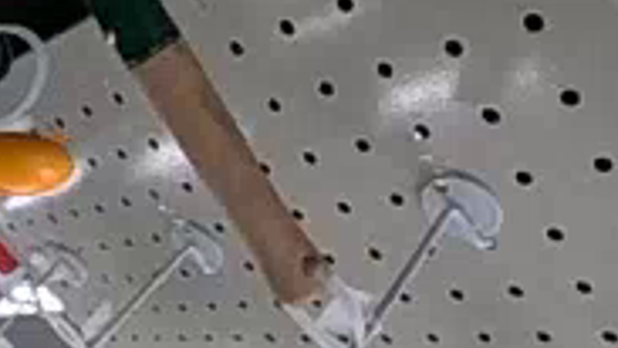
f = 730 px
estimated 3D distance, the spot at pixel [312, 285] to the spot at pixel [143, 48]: 3.4 inches
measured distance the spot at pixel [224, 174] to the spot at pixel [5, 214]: 14.0 inches
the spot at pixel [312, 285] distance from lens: 8.7 inches
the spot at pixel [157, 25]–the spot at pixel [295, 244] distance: 3.0 inches
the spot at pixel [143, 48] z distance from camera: 7.5 inches
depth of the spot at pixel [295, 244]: 8.6 inches
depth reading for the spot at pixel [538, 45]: 9.3 inches
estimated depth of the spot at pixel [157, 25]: 7.4 inches
